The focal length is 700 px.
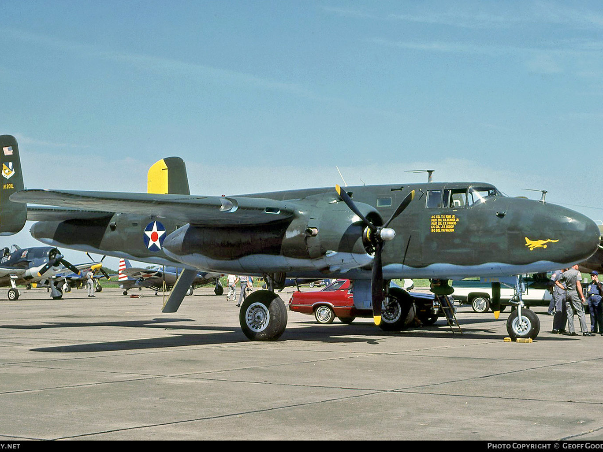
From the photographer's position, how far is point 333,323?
2490 centimetres

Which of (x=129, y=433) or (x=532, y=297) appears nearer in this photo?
(x=129, y=433)

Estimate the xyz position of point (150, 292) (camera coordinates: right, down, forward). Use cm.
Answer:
(-1517, 669, 7013)

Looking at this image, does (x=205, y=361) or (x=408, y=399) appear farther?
(x=205, y=361)

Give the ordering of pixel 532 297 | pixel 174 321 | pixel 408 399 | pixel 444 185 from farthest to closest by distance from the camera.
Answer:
pixel 532 297, pixel 174 321, pixel 444 185, pixel 408 399

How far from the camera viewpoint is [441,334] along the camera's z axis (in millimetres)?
20319

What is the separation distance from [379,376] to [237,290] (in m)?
57.5

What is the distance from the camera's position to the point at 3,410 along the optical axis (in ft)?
27.7

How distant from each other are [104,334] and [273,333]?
5.77 m

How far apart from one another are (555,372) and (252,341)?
802cm

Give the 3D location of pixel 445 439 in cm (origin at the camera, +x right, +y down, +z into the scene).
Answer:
(142, 212, 694)

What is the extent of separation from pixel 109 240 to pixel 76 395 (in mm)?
12537

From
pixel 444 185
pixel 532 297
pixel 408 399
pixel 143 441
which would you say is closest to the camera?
pixel 143 441

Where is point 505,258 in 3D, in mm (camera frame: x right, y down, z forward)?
(4834, 767, 16613)

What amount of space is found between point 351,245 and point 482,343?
14.0ft

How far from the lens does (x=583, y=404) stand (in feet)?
29.3

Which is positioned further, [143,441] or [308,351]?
[308,351]

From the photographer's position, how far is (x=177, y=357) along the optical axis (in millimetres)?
14296

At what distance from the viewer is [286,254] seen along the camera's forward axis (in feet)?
55.4

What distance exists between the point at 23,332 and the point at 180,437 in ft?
50.9

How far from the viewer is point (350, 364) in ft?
43.1

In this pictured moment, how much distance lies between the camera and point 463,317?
2822cm

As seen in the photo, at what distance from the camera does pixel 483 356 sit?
47.1ft
